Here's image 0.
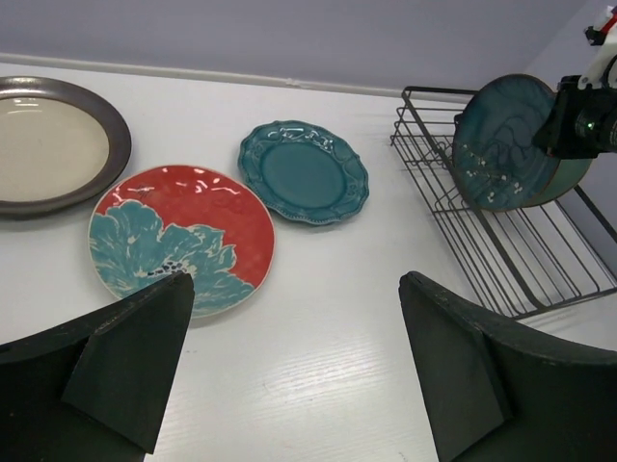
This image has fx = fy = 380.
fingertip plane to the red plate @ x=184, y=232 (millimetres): 215
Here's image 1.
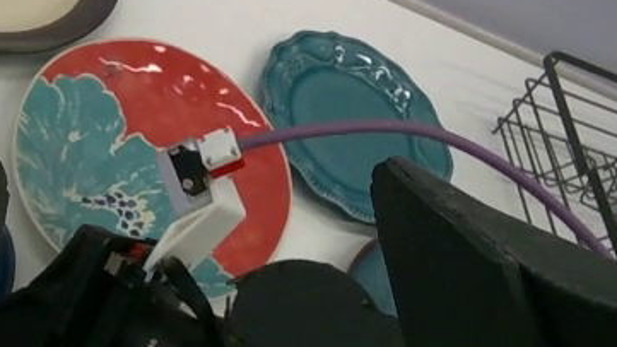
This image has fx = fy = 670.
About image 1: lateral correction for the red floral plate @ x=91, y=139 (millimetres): 82 left
